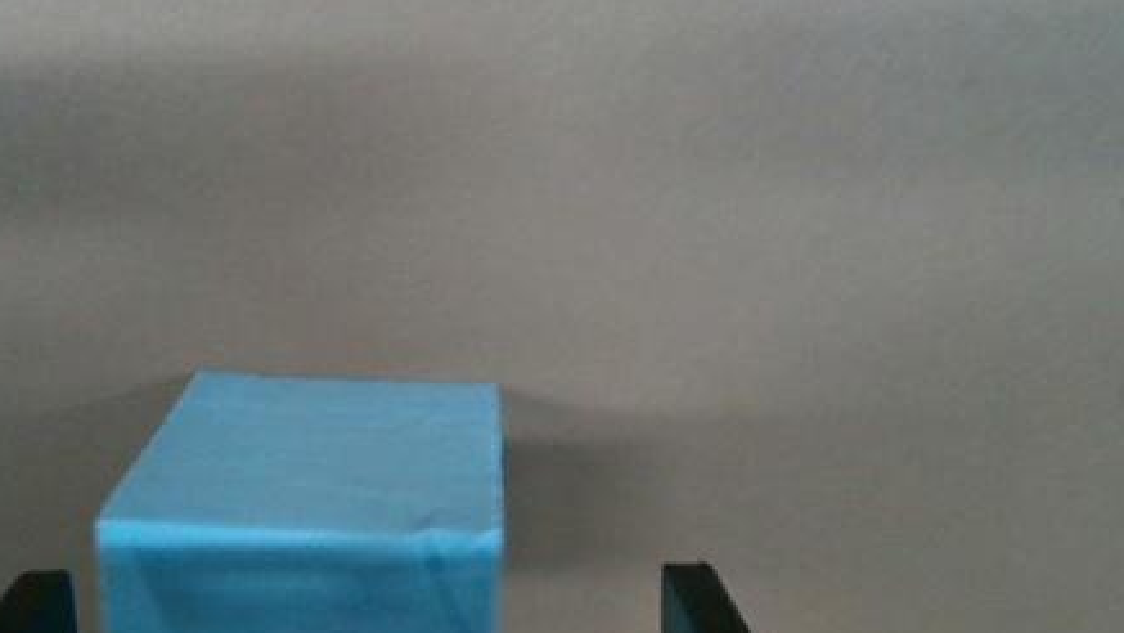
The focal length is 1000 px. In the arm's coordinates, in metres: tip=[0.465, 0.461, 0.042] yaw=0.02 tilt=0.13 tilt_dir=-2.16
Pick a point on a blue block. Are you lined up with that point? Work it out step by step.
Blue block: at (302, 618)
Going straight down, the gripper lands at: (370, 585)
Offset right in the image: about -0.007 m
Offset up in the image: about 0.007 m (measured parallel to the ground, though from here the point appears below the landing spot)
Image right, in the arm's axes = (cos(yaw), sin(yaw)) = (cos(0.02), sin(0.02)) = (1.000, 0.020)
Image up, in the arm's axes = (-sin(yaw), cos(yaw)) = (-0.020, 1.000)
Move = offset right * image right + offset up * image up = -0.007 * (1.000, 0.020) + 0.007 * (-0.020, 1.000) = (-0.007, 0.007) m
Target = tip + move = (0.465, 0.461) + (-0.007, 0.007) = (0.458, 0.468) m
Length of the move = sqrt((-0.007)^2 + 0.007^2) = 0.010 m
Lined up (within 0.02 m)? 0.010 < 0.02, so yes
